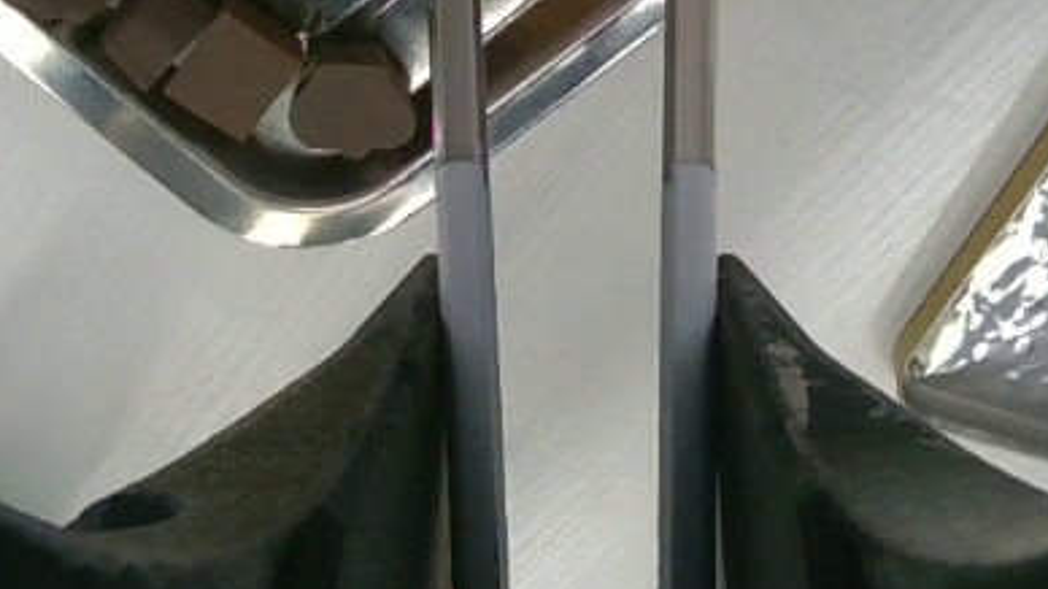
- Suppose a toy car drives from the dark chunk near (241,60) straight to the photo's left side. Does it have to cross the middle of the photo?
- No.
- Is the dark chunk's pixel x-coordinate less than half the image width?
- Yes.
